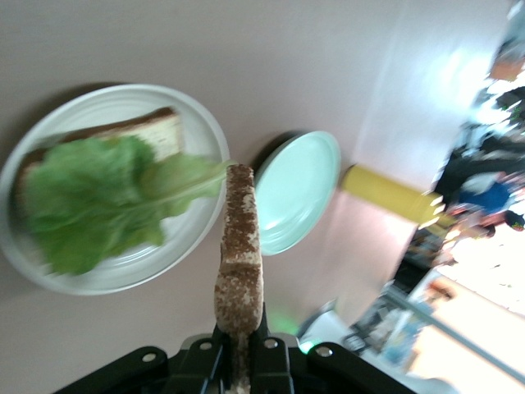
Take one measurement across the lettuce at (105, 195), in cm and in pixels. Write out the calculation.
Actual size ≈ 15.3 cm
Edge pixels: (28, 224), (206, 159)
Size in the image = √((206 − 28)² + (224 − 159)²) = 189 px
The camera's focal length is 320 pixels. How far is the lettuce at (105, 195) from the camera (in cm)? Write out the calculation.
Distance from the camera = focal length × actual size / size in the image = 320 × 15.3 / 189 = 25.9 cm
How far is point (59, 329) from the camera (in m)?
0.32
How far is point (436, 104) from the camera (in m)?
0.86
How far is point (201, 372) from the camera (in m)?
0.10
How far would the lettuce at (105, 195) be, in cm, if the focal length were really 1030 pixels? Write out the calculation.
Distance from the camera = focal length × actual size / size in the image = 1030 × 15.3 / 189 = 83.4 cm
